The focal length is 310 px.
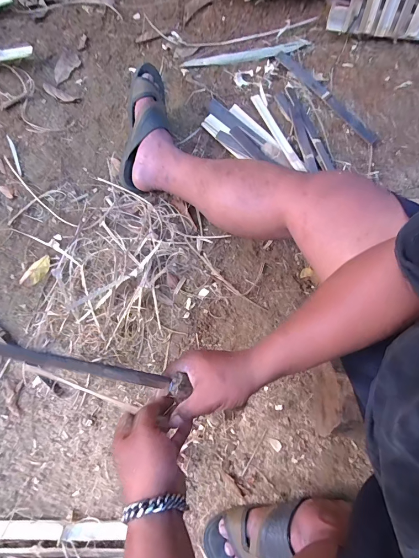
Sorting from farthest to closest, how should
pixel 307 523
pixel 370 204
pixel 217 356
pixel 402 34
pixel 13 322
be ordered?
pixel 402 34
pixel 13 322
pixel 307 523
pixel 370 204
pixel 217 356

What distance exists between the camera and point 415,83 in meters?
0.772

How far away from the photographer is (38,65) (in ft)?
2.746

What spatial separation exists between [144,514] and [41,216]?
66.6cm

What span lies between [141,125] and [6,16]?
632mm

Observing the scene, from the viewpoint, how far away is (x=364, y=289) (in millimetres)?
341

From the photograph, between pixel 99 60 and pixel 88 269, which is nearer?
pixel 88 269

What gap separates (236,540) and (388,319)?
461 millimetres

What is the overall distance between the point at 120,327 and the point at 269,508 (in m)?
0.428

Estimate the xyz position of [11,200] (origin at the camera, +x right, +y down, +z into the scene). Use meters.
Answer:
(-0.467, -0.182, 0.739)

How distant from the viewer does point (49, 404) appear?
61.7cm

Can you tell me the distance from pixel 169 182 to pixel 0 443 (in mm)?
619

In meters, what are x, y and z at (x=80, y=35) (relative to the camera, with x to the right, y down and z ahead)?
(-0.349, -0.661, 0.860)

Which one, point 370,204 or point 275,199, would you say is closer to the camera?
point 370,204

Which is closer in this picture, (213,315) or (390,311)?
(390,311)

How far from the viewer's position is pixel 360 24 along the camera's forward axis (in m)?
0.758

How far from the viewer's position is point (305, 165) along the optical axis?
72.2cm

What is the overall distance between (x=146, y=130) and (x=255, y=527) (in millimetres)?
780

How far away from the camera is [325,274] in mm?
472

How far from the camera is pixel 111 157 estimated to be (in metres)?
0.760

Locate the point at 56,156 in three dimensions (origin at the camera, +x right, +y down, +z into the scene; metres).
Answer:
(-0.374, -0.296, 0.766)

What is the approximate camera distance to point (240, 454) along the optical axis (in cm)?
58.7

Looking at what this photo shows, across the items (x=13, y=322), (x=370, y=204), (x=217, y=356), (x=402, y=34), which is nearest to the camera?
(x=217, y=356)
